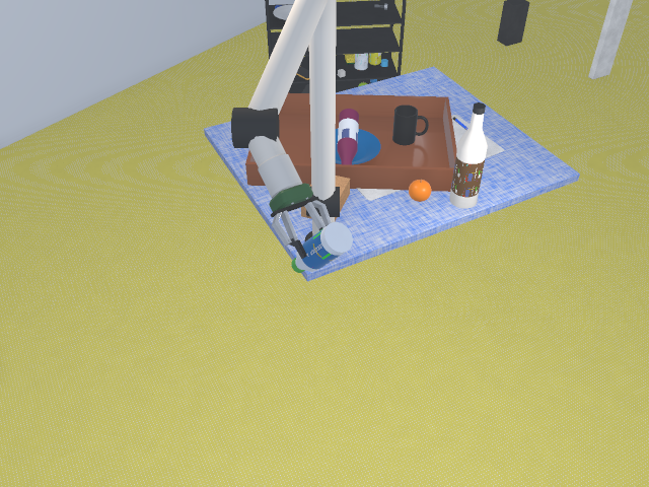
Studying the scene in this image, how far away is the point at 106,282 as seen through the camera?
2.79 metres

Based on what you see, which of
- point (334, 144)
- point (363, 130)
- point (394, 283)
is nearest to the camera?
point (334, 144)

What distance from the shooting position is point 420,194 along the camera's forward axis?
180.8 cm

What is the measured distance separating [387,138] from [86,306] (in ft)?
4.75

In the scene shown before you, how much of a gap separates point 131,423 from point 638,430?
174.6 cm

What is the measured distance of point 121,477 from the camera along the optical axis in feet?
7.03

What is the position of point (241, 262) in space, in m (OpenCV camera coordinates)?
(-0.361, 0.082, 2.882)

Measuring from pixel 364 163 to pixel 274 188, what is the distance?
84.1 centimetres

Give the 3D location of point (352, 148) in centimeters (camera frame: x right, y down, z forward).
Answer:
(8.1, -27.6, 191.8)

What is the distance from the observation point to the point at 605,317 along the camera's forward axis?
2636 mm

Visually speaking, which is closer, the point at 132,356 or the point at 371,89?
the point at 371,89

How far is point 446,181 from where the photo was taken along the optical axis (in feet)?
6.09

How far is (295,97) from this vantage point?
7.042ft

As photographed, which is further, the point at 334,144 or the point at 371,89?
the point at 371,89

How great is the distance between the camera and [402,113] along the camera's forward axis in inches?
80.62

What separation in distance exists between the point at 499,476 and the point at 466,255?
41.12 inches

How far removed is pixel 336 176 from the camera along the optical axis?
1.84m

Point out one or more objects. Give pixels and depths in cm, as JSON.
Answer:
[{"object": "mug", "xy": [407, 125], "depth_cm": 200.0}, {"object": "bottle", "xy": [470, 161], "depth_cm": 171.9}]
